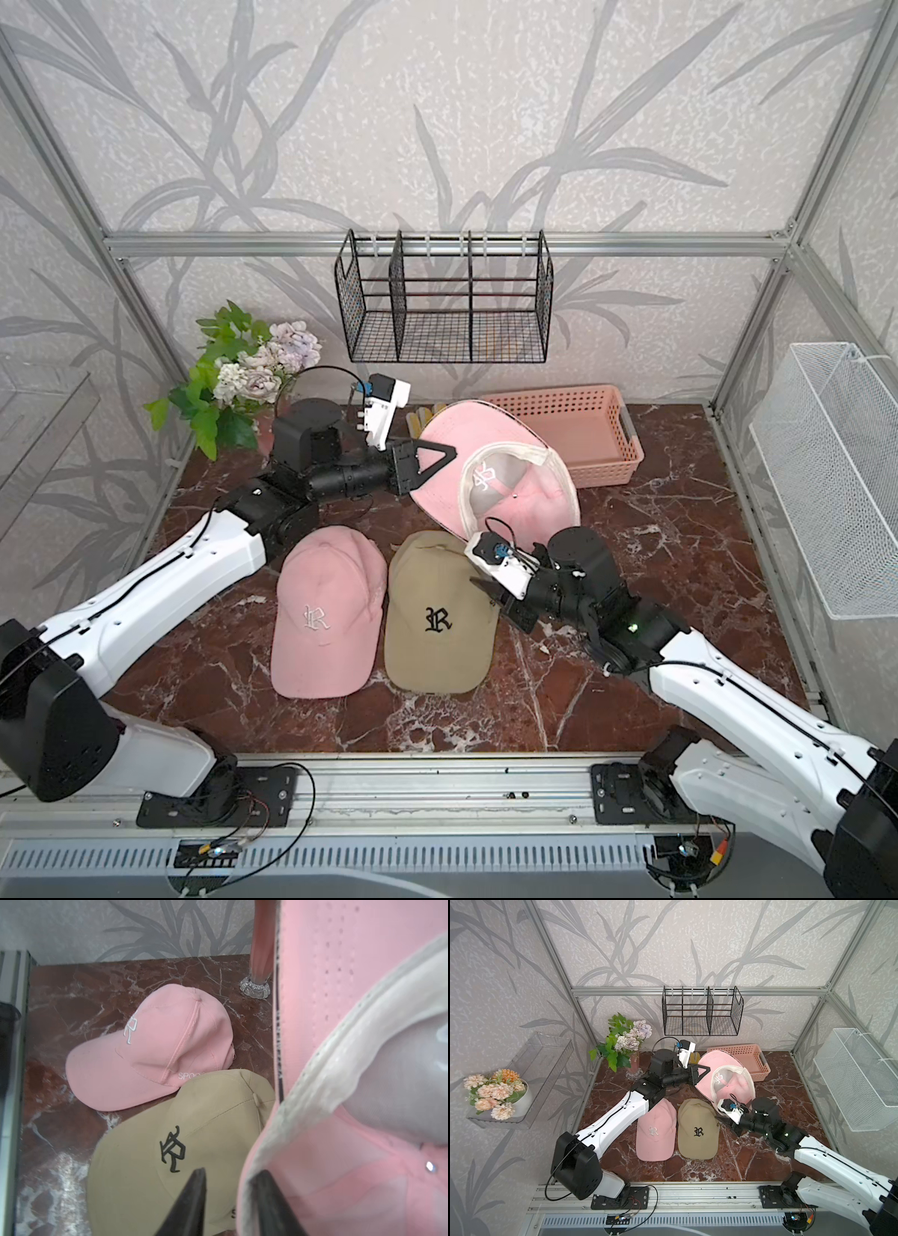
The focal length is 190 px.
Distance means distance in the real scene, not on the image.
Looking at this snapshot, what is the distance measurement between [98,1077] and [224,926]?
0.639m

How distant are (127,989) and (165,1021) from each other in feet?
0.910

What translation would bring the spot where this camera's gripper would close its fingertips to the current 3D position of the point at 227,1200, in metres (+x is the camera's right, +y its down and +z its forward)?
(0.001, 0.087, 0.116)

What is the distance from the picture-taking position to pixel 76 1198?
0.233 m

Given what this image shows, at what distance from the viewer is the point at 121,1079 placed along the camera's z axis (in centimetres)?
30.2

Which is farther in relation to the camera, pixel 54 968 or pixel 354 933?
pixel 54 968

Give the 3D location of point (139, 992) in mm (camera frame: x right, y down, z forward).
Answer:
(-208, -175, 478)

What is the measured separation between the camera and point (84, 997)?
0.438 meters

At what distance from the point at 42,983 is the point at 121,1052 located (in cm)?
32.4

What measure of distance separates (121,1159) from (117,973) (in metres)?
0.450

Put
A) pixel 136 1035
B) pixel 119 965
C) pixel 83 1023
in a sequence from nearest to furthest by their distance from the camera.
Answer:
pixel 136 1035 < pixel 83 1023 < pixel 119 965

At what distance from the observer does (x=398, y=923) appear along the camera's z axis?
0.200 ft

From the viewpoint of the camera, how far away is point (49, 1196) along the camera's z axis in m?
0.231

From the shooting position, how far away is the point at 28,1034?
0.359 m

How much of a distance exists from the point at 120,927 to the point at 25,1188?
60.1cm

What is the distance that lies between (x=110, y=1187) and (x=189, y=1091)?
15.1 cm

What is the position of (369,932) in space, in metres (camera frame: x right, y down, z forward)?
(0.050, -0.044, 0.064)

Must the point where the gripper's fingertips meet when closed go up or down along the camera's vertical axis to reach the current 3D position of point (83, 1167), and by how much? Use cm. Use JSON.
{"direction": "down", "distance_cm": 7.0}

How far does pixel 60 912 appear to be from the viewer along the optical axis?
480 millimetres

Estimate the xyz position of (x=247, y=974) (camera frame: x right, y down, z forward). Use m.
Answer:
(0.077, -0.286, 0.618)

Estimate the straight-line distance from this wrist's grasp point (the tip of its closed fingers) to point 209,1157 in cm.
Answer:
11.9

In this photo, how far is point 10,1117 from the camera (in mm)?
273

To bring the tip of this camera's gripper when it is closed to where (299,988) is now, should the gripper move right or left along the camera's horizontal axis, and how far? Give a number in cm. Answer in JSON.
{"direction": "right", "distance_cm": 2.5}

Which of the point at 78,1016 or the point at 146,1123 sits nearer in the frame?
the point at 146,1123

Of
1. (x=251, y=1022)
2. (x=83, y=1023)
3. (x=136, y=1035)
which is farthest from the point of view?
(x=251, y=1022)

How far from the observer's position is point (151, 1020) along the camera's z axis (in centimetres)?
28.0

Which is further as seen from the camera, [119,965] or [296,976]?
[119,965]
